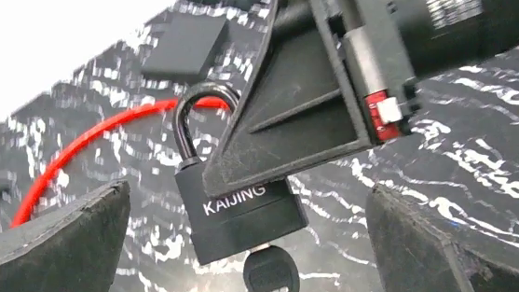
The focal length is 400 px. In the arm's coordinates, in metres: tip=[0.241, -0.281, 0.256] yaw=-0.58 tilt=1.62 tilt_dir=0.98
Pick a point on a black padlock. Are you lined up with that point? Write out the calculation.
Black padlock: at (239, 221)
Going straight down, the gripper lands at: (258, 262)
Gap right in the image ~ -0.007 m
Gap up in the image ~ 0.013 m
Image right, in the arm's axes = (cos(yaw), sin(yaw)) = (cos(-0.58), sin(-0.58)) = (0.836, -0.548)
Image up, in the arm's axes = (-sin(yaw), cos(yaw)) = (0.548, 0.836)
Move = gap right * image right + gap up * image up = -0.007 * (0.836, -0.548) + 0.013 * (0.548, 0.836) = (0.001, 0.015) m
Target = tip + move = (0.241, -0.281) + (0.001, 0.015) = (0.242, -0.266) m
Distance to move = sqrt(0.001**2 + 0.015**2) = 0.015 m
Lined up (within 0.02 m)? 0.015 < 0.02, so yes
